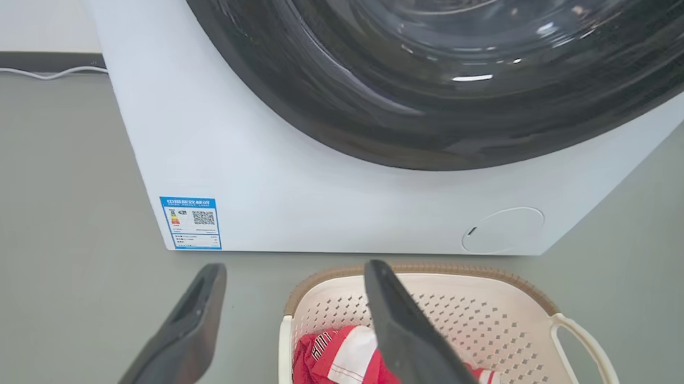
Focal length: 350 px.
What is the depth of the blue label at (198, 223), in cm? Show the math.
Real size ~ 6.6 cm
Opposite edges: (167, 223), (219, 223)
Apparent size = 219 - 167 = 52 px
Depth = focal length * real size / apparent size = 350 * 6.6 / 52 = 44.4 cm
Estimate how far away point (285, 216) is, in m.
0.443
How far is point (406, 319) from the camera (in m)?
0.079
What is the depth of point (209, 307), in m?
0.090
